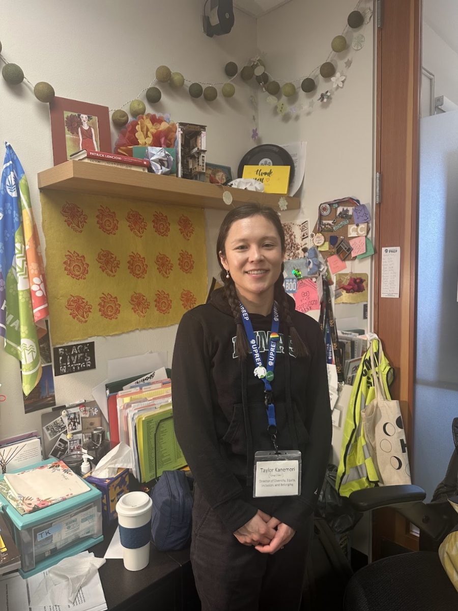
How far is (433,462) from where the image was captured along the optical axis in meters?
1.73

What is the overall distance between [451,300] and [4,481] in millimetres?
1692

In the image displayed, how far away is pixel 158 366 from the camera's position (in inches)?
74.5

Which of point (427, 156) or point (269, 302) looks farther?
point (427, 156)

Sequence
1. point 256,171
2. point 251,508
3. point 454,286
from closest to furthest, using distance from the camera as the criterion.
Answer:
1. point 251,508
2. point 454,286
3. point 256,171

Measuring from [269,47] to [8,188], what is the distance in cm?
155

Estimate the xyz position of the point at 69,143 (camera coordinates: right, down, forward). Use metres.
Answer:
(-0.58, -0.59, 1.53)

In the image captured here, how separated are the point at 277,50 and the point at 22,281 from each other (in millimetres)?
1709

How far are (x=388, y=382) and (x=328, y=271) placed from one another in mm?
569

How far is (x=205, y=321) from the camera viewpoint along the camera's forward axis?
44.1 inches

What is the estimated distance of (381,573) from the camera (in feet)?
3.90

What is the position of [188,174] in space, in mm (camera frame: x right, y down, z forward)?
(-167, -535, 1722)

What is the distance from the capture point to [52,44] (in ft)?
4.97

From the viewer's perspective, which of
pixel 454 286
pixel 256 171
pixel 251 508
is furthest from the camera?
pixel 256 171

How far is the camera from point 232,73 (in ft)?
6.86

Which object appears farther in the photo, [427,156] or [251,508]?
[427,156]

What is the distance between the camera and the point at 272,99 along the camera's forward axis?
7.10 feet

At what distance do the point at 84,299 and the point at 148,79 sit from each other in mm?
986

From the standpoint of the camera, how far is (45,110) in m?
1.51

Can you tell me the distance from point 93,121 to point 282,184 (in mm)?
884

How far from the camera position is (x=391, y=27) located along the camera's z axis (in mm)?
1708

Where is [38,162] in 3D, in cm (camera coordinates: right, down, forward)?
(-68, -51, 150)

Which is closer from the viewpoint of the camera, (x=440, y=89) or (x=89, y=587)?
(x=89, y=587)
